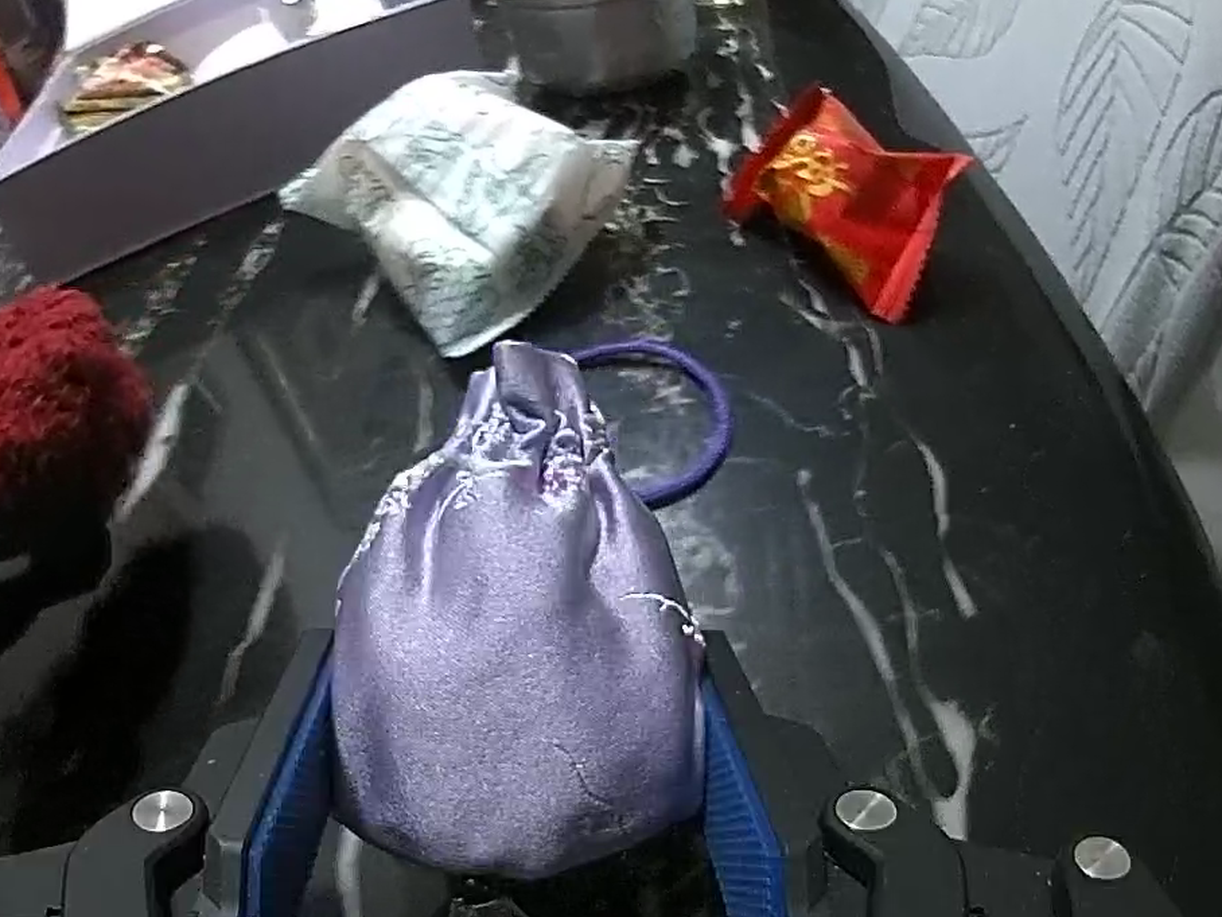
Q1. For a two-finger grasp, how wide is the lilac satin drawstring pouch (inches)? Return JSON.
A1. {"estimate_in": 1.9}

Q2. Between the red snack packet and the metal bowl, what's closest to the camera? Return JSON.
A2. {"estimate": "red snack packet"}

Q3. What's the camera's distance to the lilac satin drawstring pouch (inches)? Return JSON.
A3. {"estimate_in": 3.9}

